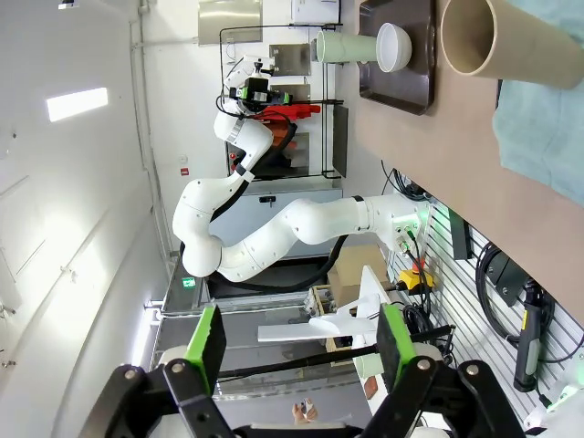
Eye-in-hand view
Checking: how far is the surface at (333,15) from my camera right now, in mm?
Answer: 3426mm
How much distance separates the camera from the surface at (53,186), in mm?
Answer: 1951mm
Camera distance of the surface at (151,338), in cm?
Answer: 339.7cm
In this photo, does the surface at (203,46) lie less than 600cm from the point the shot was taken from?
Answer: Yes
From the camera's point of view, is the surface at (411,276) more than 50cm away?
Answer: Yes
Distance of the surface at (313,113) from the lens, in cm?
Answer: 422.9cm
